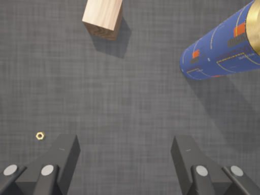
1. Could you work out the distance between the can at (226, 47) and the block at (104, 18)? Report lengths in millimetres.
141
2. Work out which of the nut at (39, 137) and the can at (226, 47) is closer to the camera.
can
3. Is it the spot at pixel (248, 148) or the block at (104, 18) that's farther from the camera?
spot at pixel (248, 148)
4. what depth is the spot at pixel (152, 120) at
Report lengths in millimetres.
236
5. Camera distance of the spot at pixel (127, 83)? Report lengths in millimetres.
233
6. please estimate depth for the spot at pixel (88, 95)
Report lengths in millimetres.
231
